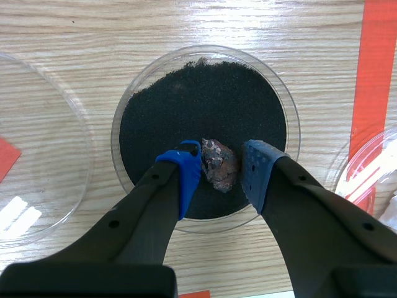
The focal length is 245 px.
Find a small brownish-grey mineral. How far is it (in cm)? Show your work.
Location: (219, 163)
Edge pixels: (202, 166), (239, 165)
Apparent size = √((239 − 202)² + (166 − 165)²) = 37 px
Real size ≈ 2.1 cm
Depth = focal length × real size / apparent size = 245 × 2.1 / 37 = 13.9 cm
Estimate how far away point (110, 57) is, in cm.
11.3
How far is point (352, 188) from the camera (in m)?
0.14
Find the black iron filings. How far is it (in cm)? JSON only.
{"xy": [205, 99], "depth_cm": 12.0}
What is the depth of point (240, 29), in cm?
11.6
